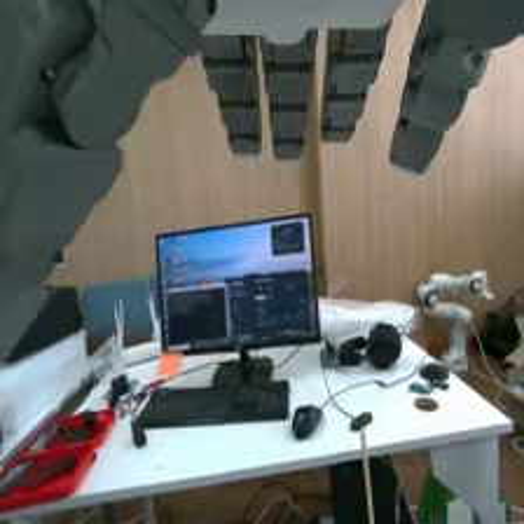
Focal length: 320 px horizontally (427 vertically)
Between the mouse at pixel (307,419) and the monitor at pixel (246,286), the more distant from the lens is the monitor.
